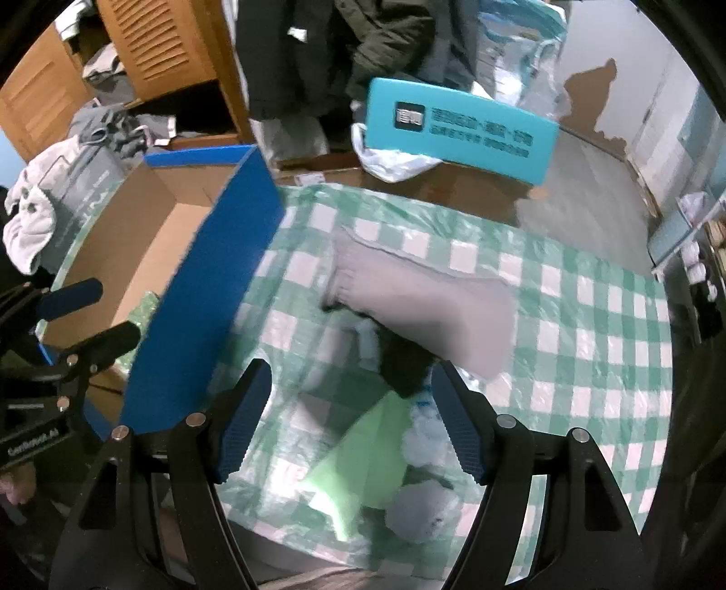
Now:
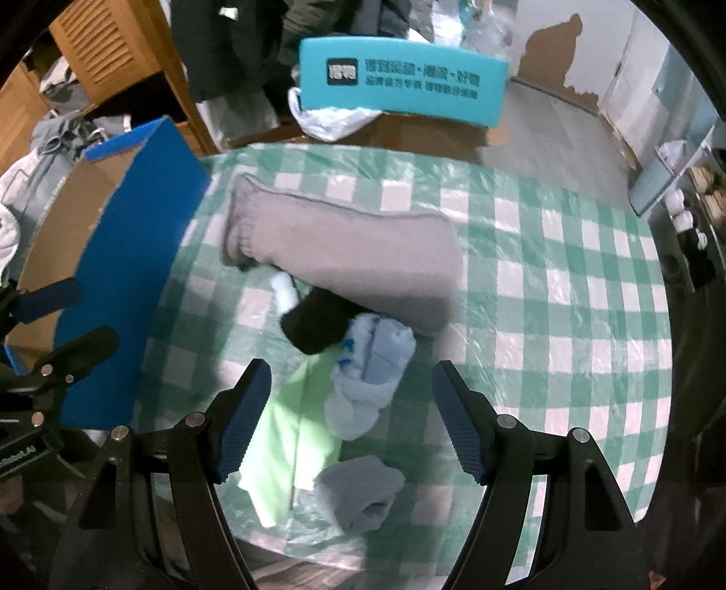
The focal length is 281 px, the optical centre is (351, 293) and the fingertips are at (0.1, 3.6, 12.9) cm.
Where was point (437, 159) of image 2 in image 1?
[499, 225]
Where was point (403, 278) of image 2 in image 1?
[468, 332]
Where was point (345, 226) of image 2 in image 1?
[429, 285]
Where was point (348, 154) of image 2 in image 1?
[424, 211]
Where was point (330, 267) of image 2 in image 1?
[413, 320]
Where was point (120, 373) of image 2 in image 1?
[186, 393]
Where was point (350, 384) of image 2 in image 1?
[426, 421]
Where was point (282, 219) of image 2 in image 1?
[378, 274]
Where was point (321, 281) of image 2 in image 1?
[403, 330]
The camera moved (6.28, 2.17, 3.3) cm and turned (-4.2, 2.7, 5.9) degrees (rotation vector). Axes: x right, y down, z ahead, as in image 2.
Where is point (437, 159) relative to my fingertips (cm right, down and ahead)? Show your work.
In image 1: (499, 225)
Lens distortion: too large to triangulate
Estimated depth: about 26.4 cm
Right of the camera: about 9.2 cm
Down from the camera: about -14.2 cm
Offset = (right, down, depth) - fingertips = (9.2, -14.2, 26.4) - (0.1, 3.6, 12.9) = (9.1, -17.8, 13.5) cm
Between the fingers? no
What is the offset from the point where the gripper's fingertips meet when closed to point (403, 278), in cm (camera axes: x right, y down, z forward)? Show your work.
In image 1: (468, 332)
Lens distortion: too large to triangulate
Estimated depth: about 20.6 cm
Right of the camera = (x - centre x) * depth / focal length = (403 - 351) * 20.6 / 281 = 3.8 cm
Down from the camera = (y - centre y) * depth / focal length = (278 - 293) * 20.6 / 281 = -1.1 cm
Offset = (right, down, depth) - fingertips = (3.8, -1.1, 20.6) - (0.1, 3.6, 12.9) = (3.7, -4.7, 7.7) cm
Between the fingers? no
